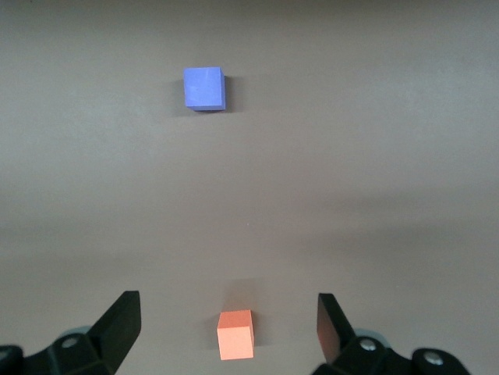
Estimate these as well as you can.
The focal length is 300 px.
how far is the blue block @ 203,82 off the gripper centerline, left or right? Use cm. 6.2 centimeters left
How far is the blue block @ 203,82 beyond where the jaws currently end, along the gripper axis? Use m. approximately 0.344 meters
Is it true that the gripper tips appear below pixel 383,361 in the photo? no
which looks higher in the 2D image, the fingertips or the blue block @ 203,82 the blue block @ 203,82
